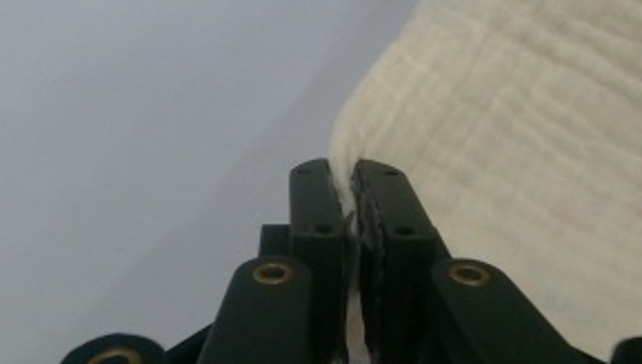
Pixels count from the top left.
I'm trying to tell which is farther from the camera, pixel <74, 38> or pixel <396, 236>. pixel <74, 38>
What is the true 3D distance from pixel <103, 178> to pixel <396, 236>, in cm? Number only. 9.6
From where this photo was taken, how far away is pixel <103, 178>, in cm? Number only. 13.9
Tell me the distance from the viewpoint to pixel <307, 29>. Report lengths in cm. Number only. 17.6
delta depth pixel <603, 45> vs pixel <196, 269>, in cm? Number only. 4.4
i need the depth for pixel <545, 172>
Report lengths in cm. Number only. 15.0
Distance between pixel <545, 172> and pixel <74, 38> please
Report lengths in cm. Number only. 16.0
